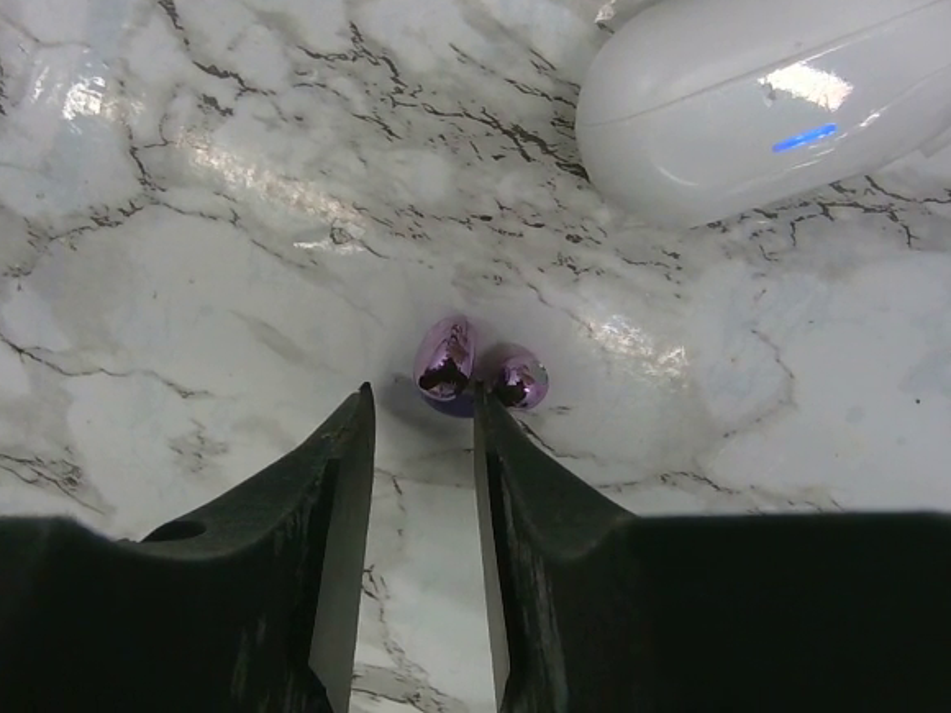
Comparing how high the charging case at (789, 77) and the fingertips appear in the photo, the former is higher.
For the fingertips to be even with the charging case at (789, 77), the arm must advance 1.4 centimetres.
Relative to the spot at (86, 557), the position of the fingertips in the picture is higher.
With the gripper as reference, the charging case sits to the right.
